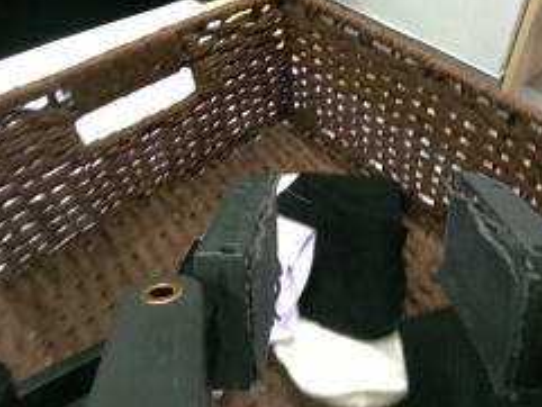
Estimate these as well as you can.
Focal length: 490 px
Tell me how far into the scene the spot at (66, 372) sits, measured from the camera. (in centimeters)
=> 6.9 cm
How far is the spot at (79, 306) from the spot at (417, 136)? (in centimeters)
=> 23.5 cm
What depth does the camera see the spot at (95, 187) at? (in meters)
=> 0.323 m
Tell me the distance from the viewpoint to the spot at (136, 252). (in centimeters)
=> 33.1 cm
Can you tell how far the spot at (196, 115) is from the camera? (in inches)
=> 13.7 in
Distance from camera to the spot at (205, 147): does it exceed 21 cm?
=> yes
